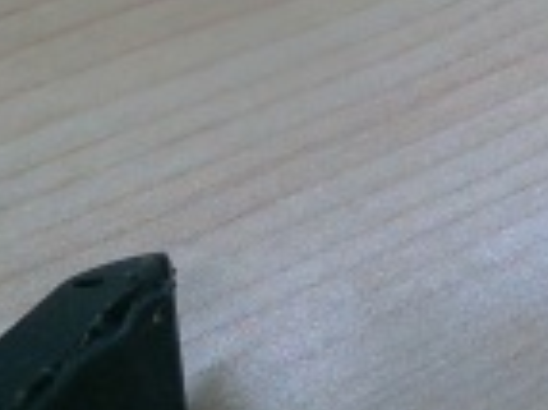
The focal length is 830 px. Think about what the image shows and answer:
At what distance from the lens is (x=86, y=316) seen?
80mm

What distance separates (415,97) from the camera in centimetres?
12.6

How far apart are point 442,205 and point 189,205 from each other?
3.6 centimetres

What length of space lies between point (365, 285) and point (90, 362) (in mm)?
46

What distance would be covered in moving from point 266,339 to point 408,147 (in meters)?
0.04

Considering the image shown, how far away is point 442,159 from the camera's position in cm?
12.0

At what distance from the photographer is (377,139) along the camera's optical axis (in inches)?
4.86

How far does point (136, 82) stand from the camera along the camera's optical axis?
0.14 m

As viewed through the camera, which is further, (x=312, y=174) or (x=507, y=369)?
(x=312, y=174)

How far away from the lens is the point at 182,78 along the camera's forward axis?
135mm

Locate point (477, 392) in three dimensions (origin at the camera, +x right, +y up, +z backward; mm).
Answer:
(25, -23, -100)

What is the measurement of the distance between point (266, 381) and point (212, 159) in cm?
3.6

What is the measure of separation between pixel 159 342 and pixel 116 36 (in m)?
0.07

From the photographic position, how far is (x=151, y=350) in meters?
0.09

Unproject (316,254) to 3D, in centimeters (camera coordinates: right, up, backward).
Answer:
(0.6, -0.7, -11.4)

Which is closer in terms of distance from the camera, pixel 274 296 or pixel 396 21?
pixel 274 296

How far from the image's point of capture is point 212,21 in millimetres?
141

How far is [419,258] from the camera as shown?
0.11 metres

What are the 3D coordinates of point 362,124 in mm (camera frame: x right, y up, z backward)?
(14, 12, -125)
